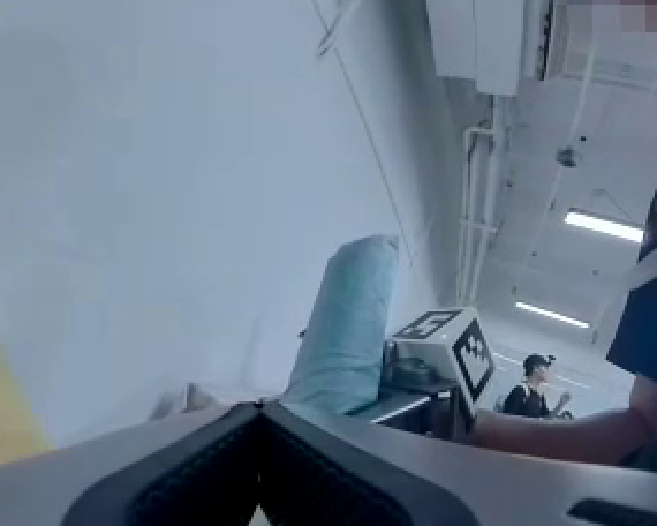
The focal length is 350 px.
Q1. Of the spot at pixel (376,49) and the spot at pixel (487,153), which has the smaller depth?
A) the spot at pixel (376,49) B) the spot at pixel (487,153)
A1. A)

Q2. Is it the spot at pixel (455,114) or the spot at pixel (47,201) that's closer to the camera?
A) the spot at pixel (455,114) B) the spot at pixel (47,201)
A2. B)

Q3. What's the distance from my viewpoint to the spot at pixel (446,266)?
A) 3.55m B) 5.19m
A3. B)

